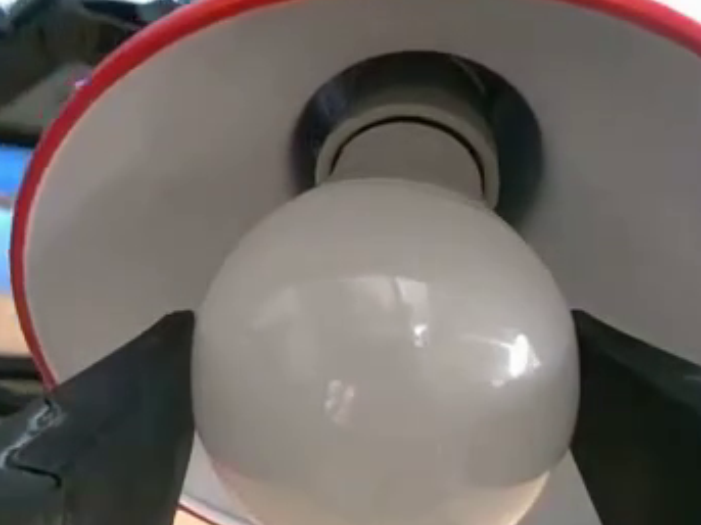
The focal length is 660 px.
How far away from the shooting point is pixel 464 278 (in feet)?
0.283

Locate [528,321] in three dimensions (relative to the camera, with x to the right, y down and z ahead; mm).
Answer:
(23, 8, 88)

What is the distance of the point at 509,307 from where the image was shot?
0.285 feet

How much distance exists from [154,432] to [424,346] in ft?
0.114

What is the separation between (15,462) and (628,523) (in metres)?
0.072

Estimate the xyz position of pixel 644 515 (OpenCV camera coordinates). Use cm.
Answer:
(3.5, 3.0, 8.2)

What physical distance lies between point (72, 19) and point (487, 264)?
15.78 inches

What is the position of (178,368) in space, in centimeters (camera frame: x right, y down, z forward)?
(-2.3, 1.4, 8.9)

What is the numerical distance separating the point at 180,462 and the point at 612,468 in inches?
2.27

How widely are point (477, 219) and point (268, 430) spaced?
0.040 metres

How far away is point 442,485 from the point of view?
0.085m

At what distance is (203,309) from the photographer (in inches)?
3.74

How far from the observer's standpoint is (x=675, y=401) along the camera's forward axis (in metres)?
0.076

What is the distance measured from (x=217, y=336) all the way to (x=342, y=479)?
0.025m

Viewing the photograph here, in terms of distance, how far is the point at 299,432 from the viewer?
0.277 ft

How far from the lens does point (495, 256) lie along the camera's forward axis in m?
0.090

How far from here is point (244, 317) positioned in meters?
0.087

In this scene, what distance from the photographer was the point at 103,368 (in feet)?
0.269
